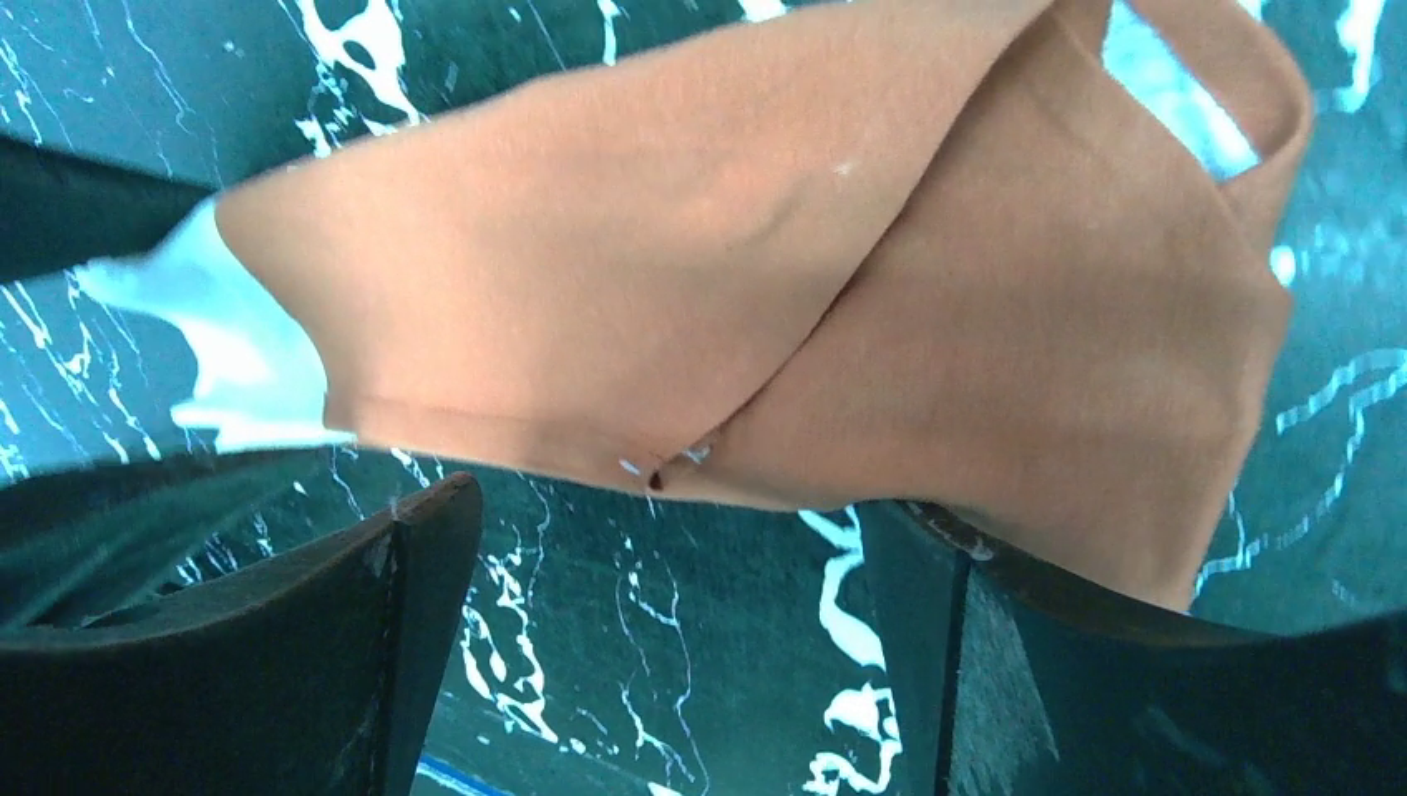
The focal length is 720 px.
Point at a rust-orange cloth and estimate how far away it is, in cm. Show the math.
Position in the image: (823, 261)
Opposite edges: (383, 137), (1284, 320)
Span in pixels = sqrt((1284 - 383)**2 + (320 - 137)**2) = 919 px
Real span ~ 16.9 cm
Distance from the camera = focal length * real span / span in pixels = 720 * 16.9 / 919 = 13.2 cm
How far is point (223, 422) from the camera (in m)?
0.230
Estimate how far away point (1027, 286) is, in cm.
11.5
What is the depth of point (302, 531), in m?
0.282
